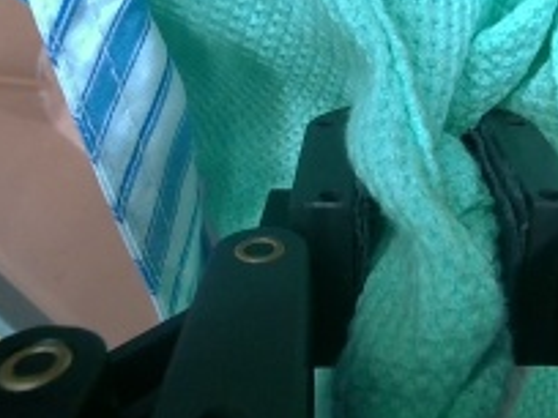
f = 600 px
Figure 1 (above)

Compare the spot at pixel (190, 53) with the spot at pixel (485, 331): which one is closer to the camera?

The spot at pixel (485, 331)

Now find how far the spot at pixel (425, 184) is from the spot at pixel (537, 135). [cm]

2.7 cm

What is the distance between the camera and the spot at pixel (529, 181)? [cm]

8.2 cm

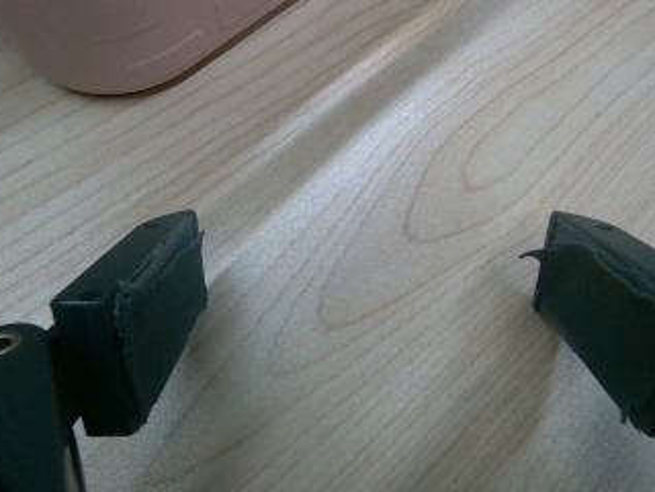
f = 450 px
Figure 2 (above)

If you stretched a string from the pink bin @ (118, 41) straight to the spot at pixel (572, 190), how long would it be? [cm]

12.6 cm

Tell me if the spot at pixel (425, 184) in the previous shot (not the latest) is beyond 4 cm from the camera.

Yep

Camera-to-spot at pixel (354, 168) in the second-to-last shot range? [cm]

8.8 cm

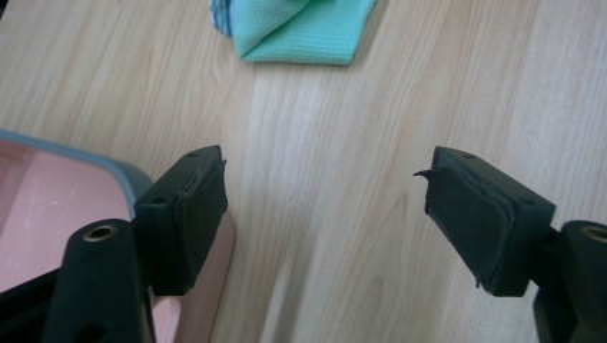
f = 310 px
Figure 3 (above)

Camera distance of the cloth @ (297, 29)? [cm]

19.7 cm

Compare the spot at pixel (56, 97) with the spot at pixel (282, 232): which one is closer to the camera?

The spot at pixel (282, 232)

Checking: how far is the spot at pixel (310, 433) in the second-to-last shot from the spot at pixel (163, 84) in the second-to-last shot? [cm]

10.7 cm

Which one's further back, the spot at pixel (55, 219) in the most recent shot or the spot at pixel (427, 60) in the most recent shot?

The spot at pixel (55, 219) in the most recent shot

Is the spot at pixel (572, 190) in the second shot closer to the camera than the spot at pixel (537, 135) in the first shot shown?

Nope

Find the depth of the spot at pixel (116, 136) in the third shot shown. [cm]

26.0 cm

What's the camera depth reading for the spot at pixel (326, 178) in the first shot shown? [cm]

8.8 cm

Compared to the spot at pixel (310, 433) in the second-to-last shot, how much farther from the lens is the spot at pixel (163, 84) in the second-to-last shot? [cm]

4.0 cm

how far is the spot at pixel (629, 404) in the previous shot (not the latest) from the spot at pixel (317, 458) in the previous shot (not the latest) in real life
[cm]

5.8 cm

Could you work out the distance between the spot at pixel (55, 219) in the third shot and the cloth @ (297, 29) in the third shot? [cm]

25.6 cm

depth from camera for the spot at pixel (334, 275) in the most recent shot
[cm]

18.2 cm

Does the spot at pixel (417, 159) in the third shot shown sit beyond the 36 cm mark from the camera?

Nope

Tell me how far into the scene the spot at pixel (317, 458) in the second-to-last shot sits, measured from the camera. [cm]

9.3 cm

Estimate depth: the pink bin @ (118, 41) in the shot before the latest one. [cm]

11.4 cm

